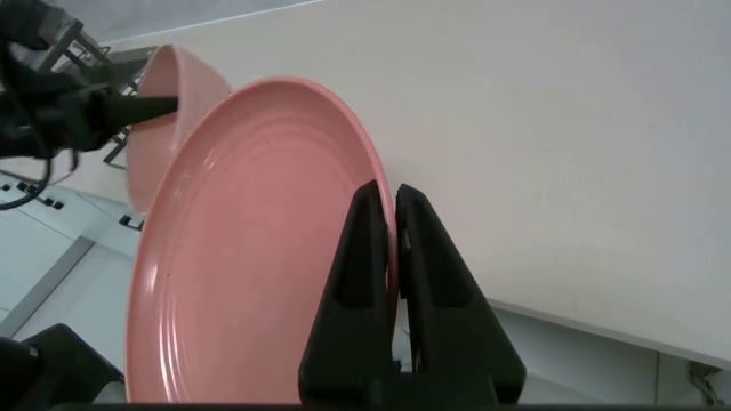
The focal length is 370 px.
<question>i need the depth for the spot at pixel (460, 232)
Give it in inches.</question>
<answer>14 in</answer>
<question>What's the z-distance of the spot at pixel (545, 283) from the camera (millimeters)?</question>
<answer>296 mm</answer>
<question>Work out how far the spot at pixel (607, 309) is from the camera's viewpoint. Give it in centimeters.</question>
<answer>27 cm</answer>
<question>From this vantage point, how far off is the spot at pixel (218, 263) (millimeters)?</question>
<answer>213 mm</answer>
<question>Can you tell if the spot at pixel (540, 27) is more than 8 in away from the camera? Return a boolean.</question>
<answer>true</answer>
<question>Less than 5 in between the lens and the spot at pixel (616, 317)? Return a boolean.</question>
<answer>false</answer>
